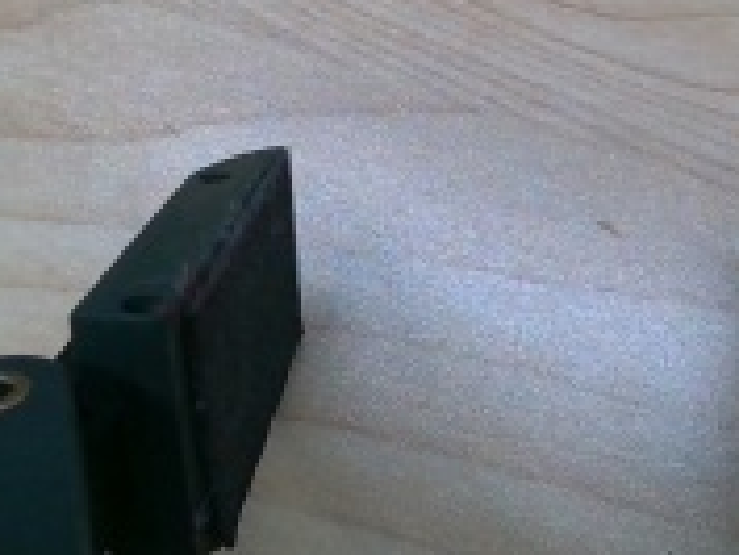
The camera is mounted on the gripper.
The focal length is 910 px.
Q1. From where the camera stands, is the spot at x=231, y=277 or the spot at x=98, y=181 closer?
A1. The spot at x=231, y=277

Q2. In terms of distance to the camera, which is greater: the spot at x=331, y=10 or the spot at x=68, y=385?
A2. The spot at x=331, y=10

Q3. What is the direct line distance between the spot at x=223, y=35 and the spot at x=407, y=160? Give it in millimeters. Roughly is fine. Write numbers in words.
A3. Thirty-five millimetres

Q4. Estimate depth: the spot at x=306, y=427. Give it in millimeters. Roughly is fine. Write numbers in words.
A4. One hundred fourteen millimetres

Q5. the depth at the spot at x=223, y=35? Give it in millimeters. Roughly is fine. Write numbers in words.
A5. One hundred thirty-seven millimetres

